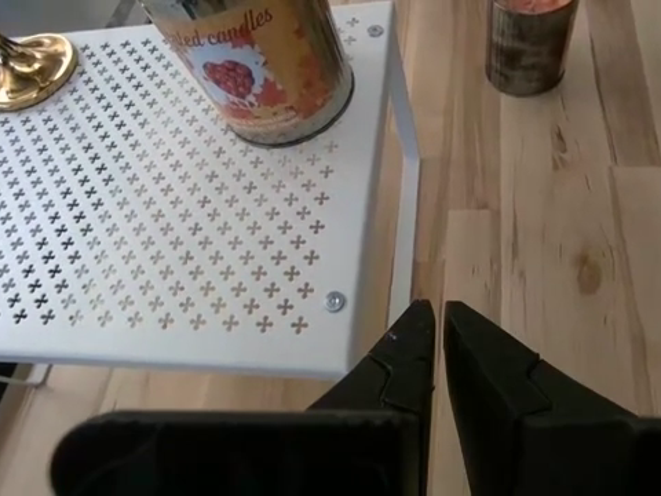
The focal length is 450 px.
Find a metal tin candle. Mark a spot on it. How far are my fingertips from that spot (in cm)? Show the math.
Where the fingertips would meet: at (439, 330), depth: about 11.0 cm
Metal tin candle: at (530, 22), depth: about 36.3 cm
Forward = object depth - fingertip depth = 36.3 - 11.0 = 25.3 cm
Right of the fingertips: about 9.9 cm
Down from the fingertips: about -20.7 cm
Straight-line distance = sqrt(forward^2 + right^2 + down^2) = sqrt(25.3^2 + 9.9^2 + (-20.7)^2) = 34.2 cm
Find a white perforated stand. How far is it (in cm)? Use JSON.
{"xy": [161, 241], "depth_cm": 22.3}
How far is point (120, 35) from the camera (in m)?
0.308
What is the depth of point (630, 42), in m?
0.440
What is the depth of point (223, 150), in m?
0.246
